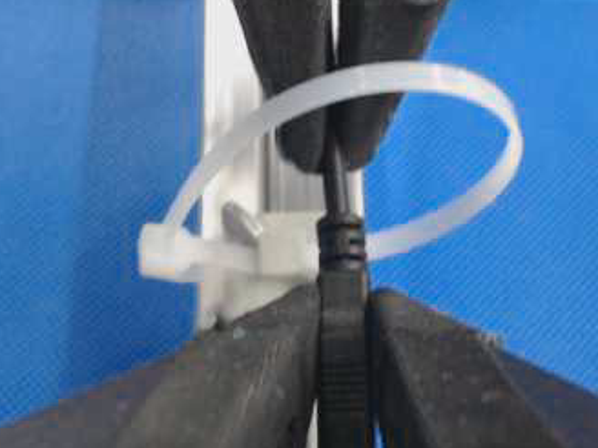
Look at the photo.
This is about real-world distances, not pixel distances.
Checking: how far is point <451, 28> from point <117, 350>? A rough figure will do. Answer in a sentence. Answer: Measured in 3D, the distance from point <451, 28> to point <117, 350> is 0.11 metres.
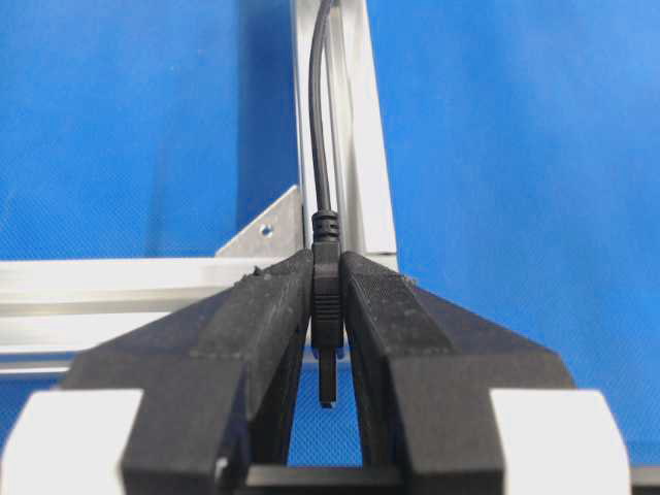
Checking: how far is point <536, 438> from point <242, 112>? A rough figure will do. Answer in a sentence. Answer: Measured in 3D, the distance from point <536, 438> to point <242, 112> is 0.22 metres.
